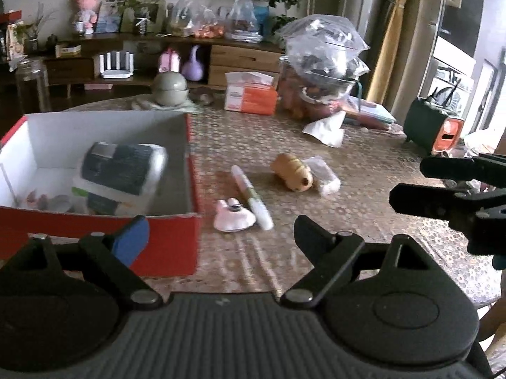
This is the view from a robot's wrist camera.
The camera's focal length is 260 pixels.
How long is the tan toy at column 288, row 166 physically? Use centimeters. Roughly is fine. 8
